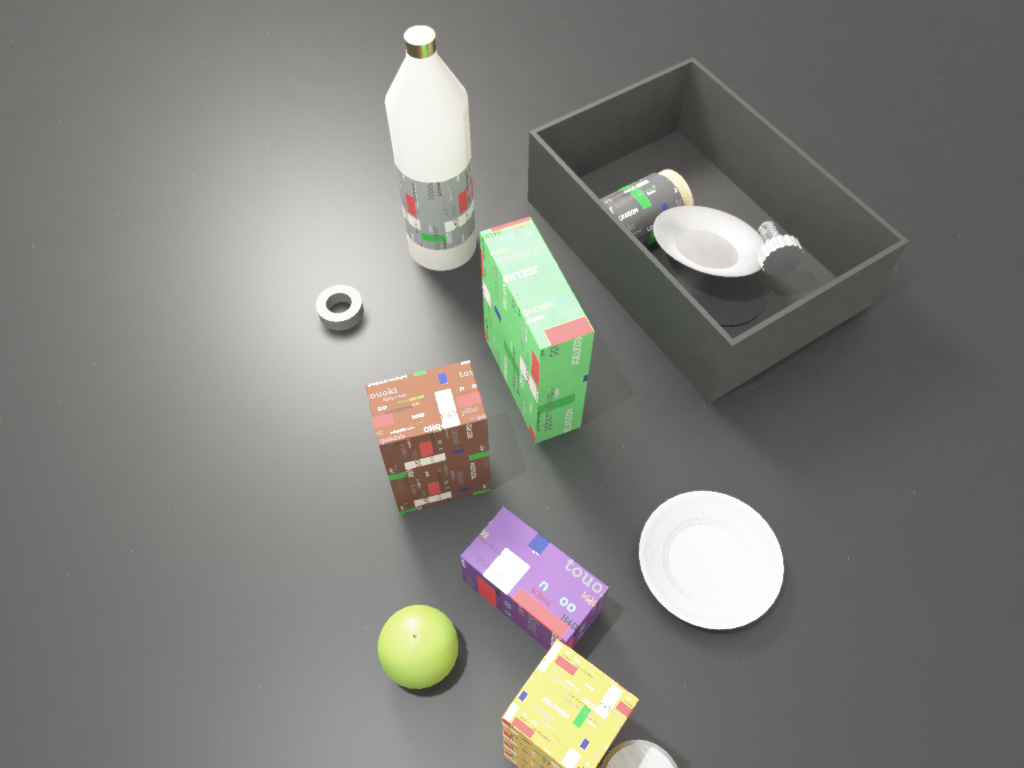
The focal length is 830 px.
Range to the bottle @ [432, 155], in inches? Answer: 35.3
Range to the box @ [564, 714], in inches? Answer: 23.3
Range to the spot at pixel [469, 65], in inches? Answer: 50.0
